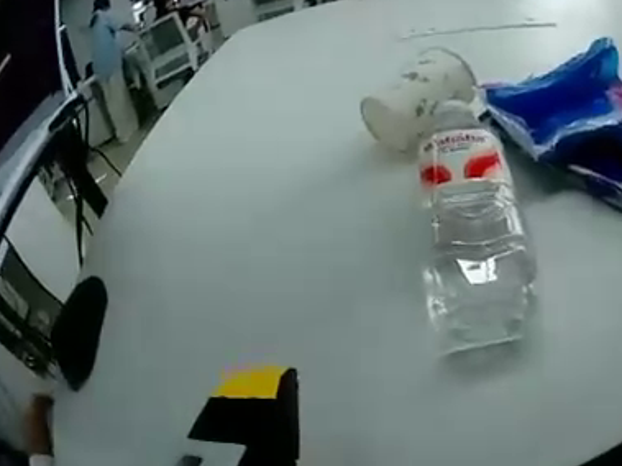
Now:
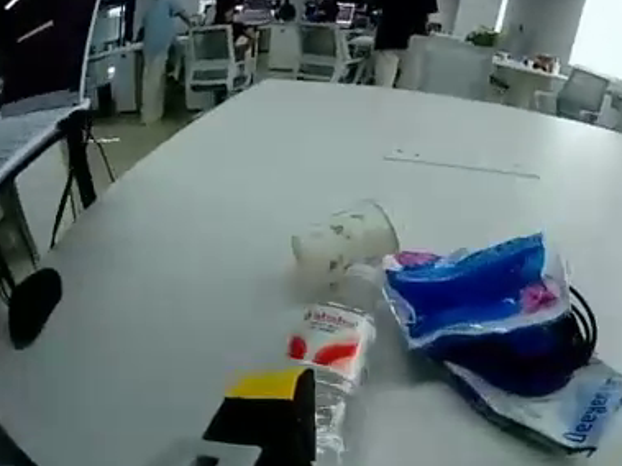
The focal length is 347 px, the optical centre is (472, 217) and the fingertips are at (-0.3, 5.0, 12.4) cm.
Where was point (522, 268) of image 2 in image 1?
[600, 71]
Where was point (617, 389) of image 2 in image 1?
out of view
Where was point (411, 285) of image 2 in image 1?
[513, 99]
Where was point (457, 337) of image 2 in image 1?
[575, 136]
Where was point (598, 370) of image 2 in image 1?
out of view
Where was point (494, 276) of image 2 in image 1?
[581, 81]
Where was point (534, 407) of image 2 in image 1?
out of view
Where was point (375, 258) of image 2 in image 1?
[459, 92]
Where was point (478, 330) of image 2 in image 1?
[592, 125]
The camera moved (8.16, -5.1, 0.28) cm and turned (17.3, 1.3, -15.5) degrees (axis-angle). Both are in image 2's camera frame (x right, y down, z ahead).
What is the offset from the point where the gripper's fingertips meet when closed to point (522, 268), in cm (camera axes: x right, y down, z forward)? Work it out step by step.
Same point in image 1: (600, 71)
Lens distortion: too large to triangulate
Depth: about 27.4 cm
Right of the camera = (x - centre x) * depth / focal length = (522 - 472) * 27.4 / 347 = 3.9 cm
Down from the camera = (y - centre y) * depth / focal length = (268 - 217) * 27.4 / 347 = 4.0 cm
Offset = (right, down, depth) - fingertips = (3.9, 4.0, 27.4) - (-0.3, 5.0, 12.4) = (4.2, -1.0, 15.0) cm
Would closing now pinch that exact spot? no
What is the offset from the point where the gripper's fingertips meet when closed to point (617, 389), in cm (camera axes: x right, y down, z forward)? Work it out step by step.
Same point in image 1: out of view, so can't triangulate
Depth: about 23.9 cm
Right of the camera: about 11.8 cm
Down from the camera: about 14.0 cm
Offset = (right, down, depth) - fingertips = (11.8, 14.0, 23.9) - (-0.3, 5.0, 12.4) = (12.1, 9.0, 11.5) cm
Would closing now pinch that exact spot? no
